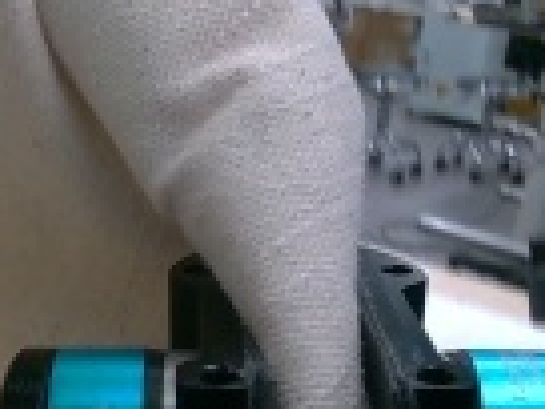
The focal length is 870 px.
**At what distance from the camera does the point at (430, 146) appear in m? Just the number.**
4.294

**From this vantage point, how far off is the point at (338, 302) in m? Just the number.**
0.092

**Give me the range from the camera to the point at (494, 98). Answer in m. Just the number.**
4.469

**How far is the point at (338, 302) away from the point at (462, 78) in m? Just the number.**
4.647

**is the point at (118, 334) nearer to camera compared to the point at (462, 78)
Return a boolean.**
True

**Depth difference? the point at (66, 258) vs. the point at (374, 370). Answer in m. Just the number.**
0.058

